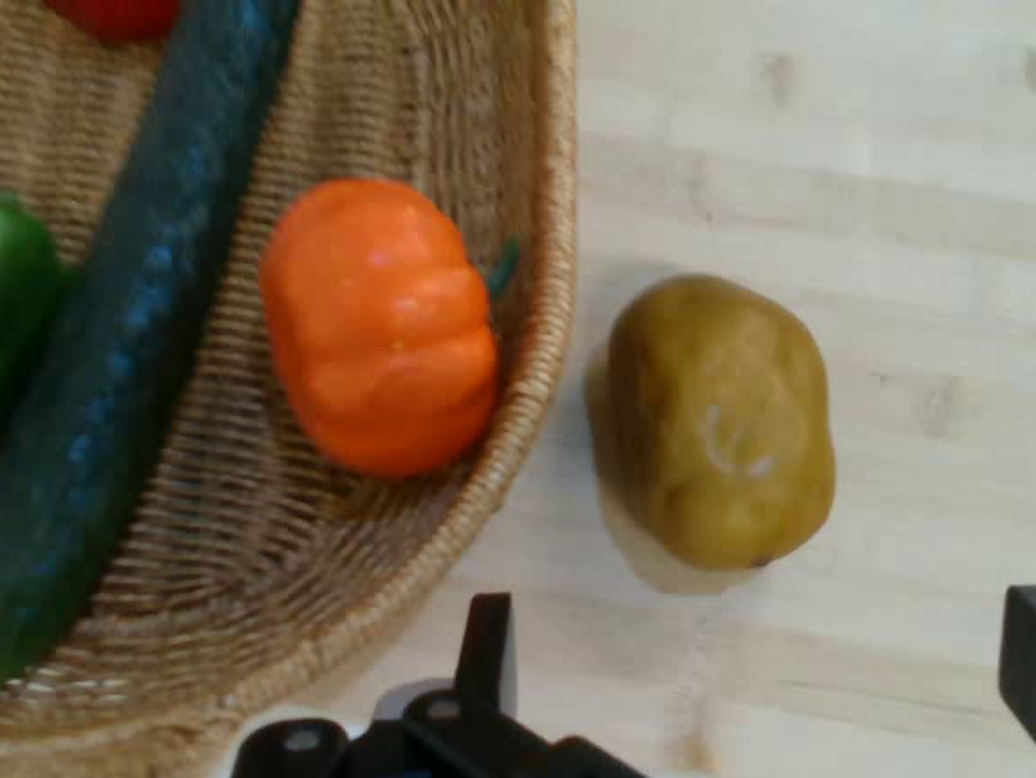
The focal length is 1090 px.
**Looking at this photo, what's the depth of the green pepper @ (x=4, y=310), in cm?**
~30.1 cm

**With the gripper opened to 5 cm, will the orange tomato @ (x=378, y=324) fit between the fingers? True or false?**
false

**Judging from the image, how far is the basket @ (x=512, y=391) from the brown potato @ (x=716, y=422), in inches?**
~2.4 in

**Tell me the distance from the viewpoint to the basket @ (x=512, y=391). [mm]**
~283 mm

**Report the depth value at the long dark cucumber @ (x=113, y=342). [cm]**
~30.5 cm

